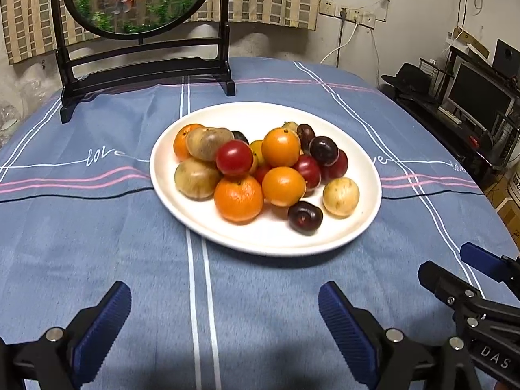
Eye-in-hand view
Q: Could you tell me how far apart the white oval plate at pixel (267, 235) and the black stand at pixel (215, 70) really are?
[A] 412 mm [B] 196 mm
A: A
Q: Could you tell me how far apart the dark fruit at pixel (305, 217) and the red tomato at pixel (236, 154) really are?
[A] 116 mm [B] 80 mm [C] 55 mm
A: B
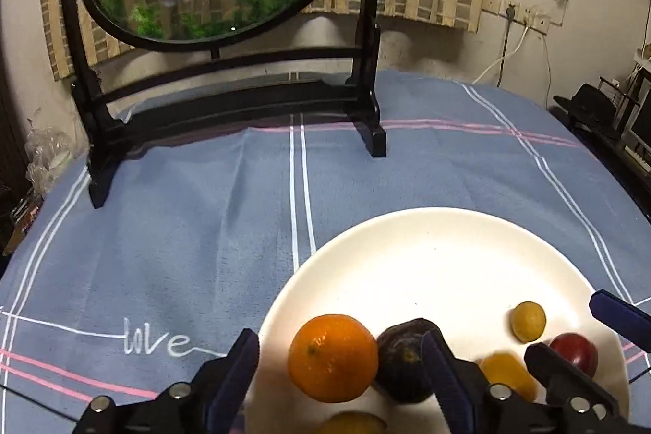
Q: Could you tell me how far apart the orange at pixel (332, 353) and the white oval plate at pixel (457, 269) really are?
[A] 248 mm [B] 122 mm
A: B
